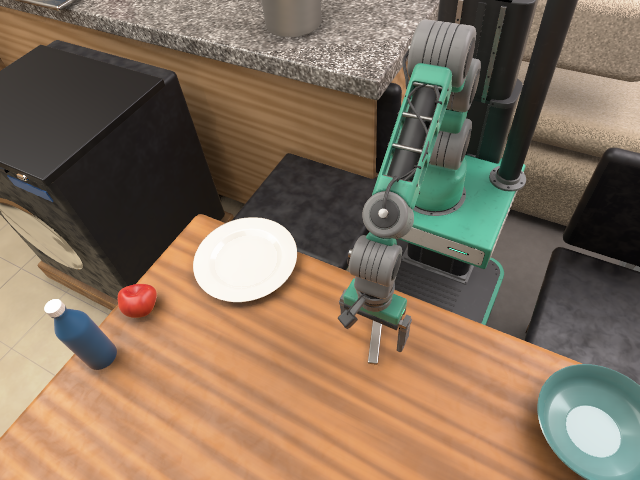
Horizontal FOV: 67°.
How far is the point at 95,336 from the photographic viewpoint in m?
1.003

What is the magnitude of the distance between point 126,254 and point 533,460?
141.3 centimetres

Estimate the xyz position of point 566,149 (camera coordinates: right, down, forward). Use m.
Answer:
(0.979, -0.360, 1.937)

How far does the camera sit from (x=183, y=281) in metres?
1.201

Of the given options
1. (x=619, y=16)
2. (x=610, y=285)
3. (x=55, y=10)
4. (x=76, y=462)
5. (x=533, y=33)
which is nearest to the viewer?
(x=76, y=462)

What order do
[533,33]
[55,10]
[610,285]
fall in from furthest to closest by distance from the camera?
[55,10]
[533,33]
[610,285]

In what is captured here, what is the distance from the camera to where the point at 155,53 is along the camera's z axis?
6.084ft

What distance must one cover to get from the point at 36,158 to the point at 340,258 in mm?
943

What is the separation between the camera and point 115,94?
1572mm

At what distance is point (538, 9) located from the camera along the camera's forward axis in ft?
5.344

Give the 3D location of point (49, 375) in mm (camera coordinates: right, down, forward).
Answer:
(-1061, 532, 1912)

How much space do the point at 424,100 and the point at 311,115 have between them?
3.058 feet

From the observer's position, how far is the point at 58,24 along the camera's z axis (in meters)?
2.021

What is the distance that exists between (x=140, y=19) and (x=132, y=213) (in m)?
0.702

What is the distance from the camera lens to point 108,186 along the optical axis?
1.556 meters

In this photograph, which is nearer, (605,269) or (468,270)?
(605,269)

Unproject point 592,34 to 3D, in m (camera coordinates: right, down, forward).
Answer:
(0.897, -0.677, 1.605)

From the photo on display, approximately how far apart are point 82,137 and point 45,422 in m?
0.821

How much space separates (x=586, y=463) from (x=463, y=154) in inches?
25.32

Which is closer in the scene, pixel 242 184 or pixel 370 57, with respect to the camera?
pixel 370 57

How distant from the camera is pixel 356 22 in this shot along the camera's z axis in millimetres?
1616

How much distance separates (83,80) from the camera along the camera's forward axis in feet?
5.375

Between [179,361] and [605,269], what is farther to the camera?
[605,269]
